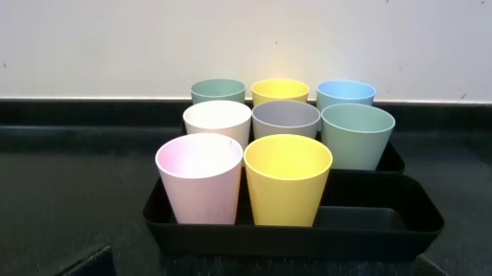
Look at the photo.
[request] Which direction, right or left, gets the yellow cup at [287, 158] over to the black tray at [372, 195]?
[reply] right
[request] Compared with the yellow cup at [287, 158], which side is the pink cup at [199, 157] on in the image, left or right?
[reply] left
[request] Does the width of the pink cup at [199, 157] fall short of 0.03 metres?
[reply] no
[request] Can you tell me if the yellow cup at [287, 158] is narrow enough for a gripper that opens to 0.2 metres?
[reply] yes
